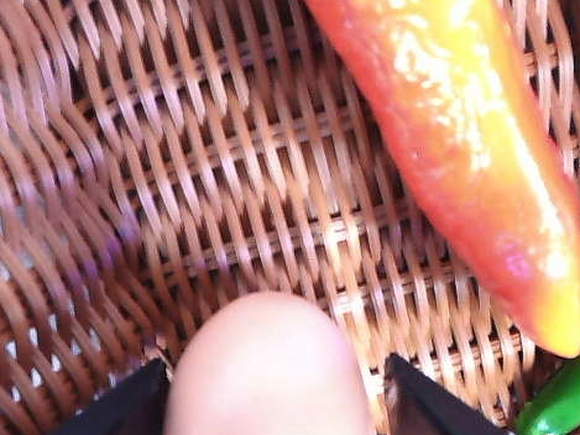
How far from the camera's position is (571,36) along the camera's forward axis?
0.125 metres

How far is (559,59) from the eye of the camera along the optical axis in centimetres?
12.7

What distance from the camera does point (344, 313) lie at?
5.63 inches

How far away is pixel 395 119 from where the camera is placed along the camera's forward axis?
0.109 meters

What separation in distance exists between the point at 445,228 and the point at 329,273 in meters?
0.033

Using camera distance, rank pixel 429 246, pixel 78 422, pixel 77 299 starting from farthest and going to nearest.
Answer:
pixel 429 246
pixel 77 299
pixel 78 422

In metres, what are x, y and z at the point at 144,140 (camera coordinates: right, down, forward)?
(-0.034, -0.018, 0.131)

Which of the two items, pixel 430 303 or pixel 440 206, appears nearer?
pixel 440 206

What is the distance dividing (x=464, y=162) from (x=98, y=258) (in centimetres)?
8.0

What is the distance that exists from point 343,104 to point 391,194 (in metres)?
0.024

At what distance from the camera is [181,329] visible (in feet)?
0.462

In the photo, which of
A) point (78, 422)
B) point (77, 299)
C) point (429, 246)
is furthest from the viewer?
point (429, 246)

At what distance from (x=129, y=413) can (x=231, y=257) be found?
0.050 metres

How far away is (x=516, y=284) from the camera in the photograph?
0.403 feet

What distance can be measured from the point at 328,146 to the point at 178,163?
0.035 meters

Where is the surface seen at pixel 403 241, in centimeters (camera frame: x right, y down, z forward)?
(2.8, 0.6, 14.0)

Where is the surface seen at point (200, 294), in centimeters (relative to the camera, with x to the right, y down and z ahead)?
(-2.2, 1.9, 13.9)

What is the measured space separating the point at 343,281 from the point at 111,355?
0.057 meters

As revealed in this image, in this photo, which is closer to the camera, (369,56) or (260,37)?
(369,56)

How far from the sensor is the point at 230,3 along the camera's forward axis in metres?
0.125

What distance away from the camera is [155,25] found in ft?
0.409

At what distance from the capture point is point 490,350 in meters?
0.147

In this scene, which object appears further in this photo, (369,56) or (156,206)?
(156,206)
